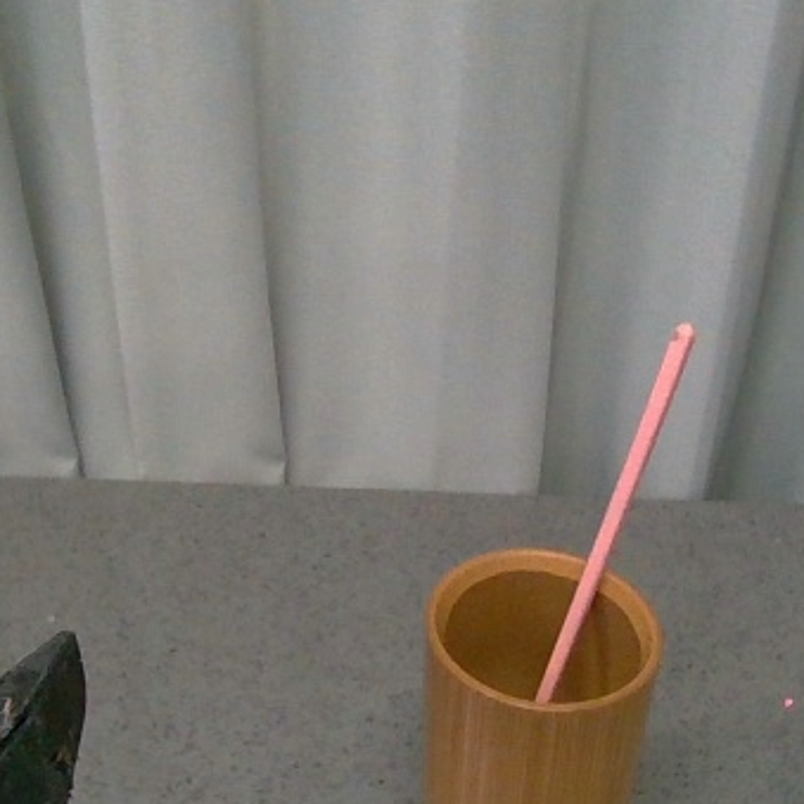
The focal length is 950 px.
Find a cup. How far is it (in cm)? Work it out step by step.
Location: (530, 779)
Edge pixels: (428, 744), (639, 747)
Apparent size = sqrt((639 - 428)**2 + (747 - 744)**2) = 211 px
Actual size ~ 7.3 cm
Depth = focal length * actual size / apparent size = 950 * 7.3 / 211 = 32.9 cm
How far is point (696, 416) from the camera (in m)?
0.613
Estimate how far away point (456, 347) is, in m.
0.572
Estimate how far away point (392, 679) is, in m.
0.481
